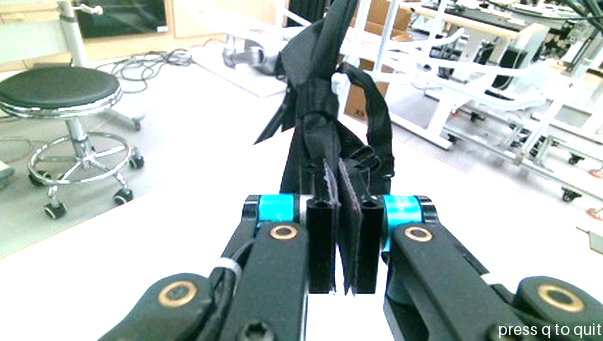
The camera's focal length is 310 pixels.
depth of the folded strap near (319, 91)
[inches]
5.3
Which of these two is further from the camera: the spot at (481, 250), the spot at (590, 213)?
spot at (590, 213)
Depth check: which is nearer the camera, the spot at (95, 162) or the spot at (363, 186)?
spot at (363, 186)
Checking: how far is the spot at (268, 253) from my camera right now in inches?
2.5
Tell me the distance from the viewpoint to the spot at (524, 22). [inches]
61.3
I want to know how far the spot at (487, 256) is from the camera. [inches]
13.6
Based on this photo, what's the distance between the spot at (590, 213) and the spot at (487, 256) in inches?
69.1
